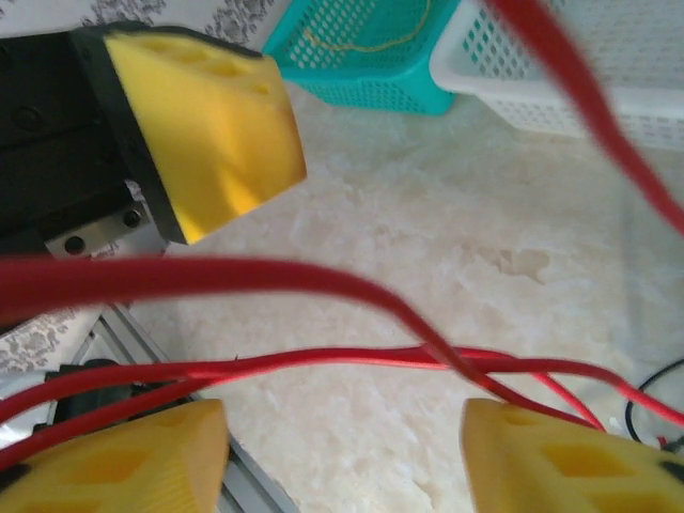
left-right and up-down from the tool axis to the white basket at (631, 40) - Right by 248mm, up by 88mm
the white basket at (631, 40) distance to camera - 356mm
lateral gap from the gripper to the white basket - Right by 248mm
